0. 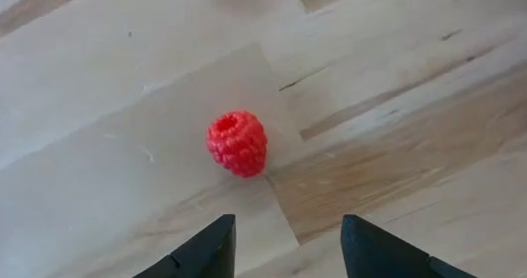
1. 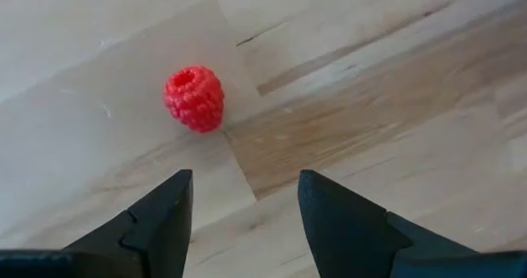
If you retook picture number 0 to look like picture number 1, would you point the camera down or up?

Down.

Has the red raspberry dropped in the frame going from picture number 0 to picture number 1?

No.

